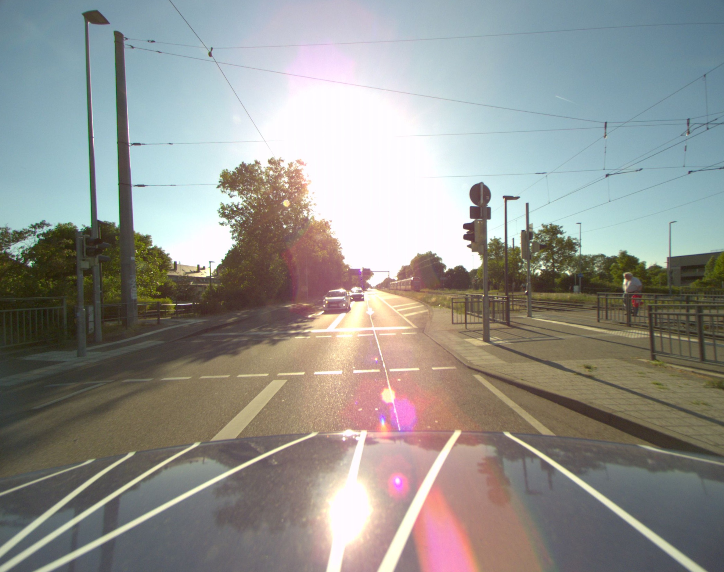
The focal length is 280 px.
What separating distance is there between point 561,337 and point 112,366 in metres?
11.8

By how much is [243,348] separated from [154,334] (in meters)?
4.85

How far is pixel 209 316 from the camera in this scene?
15883mm

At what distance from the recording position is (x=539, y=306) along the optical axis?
1705cm

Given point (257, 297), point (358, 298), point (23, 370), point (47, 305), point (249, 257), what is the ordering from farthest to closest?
point (358, 298) → point (257, 297) → point (249, 257) → point (47, 305) → point (23, 370)

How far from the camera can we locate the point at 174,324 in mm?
12895

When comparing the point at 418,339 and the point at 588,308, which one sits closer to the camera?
the point at 418,339

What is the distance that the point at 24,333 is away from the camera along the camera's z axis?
24.2 ft

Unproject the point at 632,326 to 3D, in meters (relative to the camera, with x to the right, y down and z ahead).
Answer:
(8.68, 1.29, 8.82)

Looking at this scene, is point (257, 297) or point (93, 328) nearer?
point (93, 328)

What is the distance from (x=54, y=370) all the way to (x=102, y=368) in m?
0.91

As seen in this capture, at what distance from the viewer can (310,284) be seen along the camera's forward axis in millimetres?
46863

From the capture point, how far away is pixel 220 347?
8633mm

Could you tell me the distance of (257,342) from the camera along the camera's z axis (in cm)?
925

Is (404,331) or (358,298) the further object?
(358,298)

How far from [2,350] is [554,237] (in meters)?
54.7

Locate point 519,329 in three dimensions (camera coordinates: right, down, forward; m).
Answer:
(5.15, 1.42, 9.05)

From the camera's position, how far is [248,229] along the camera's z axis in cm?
2396

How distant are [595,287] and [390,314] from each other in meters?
40.1

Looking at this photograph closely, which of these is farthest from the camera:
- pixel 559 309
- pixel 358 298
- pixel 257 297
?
pixel 358 298

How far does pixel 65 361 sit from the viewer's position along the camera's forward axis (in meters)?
7.24

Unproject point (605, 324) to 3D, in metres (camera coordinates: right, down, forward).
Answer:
(7.47, 1.18, 8.45)

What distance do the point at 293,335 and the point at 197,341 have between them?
11.0ft
